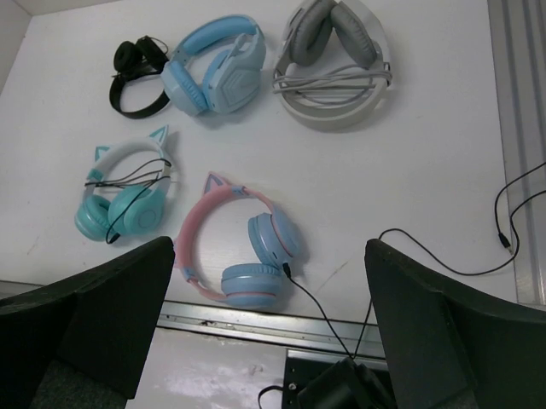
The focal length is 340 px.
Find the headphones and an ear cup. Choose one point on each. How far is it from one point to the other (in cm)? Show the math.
Headphones: pixel (230, 85), depth ≈ 55.7 cm
Ear cup: pixel (311, 34), depth ≈ 54.9 cm
Gap across the image ≈ 15.8 cm
Depth gap = 55.7 − 54.9 = 0.8 cm
Distance = √(gap across the image² + depth gap²) = √(15.8² + 0.8²) = 15.8 cm
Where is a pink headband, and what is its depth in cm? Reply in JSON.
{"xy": [218, 191], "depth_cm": 55.9}
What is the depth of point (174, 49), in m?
0.654
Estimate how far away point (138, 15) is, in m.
0.790
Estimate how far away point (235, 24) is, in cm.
63.6
